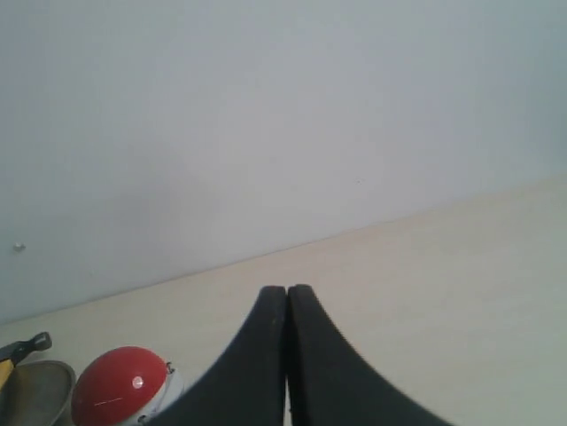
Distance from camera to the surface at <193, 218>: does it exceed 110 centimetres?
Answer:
Nope.
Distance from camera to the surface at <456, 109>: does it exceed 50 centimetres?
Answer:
Yep.
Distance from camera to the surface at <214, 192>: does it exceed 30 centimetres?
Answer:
Yep.
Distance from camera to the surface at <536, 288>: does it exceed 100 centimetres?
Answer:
Nope.
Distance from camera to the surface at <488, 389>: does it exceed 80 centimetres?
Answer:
Nope.
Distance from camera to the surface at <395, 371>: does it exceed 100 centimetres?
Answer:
Nope.
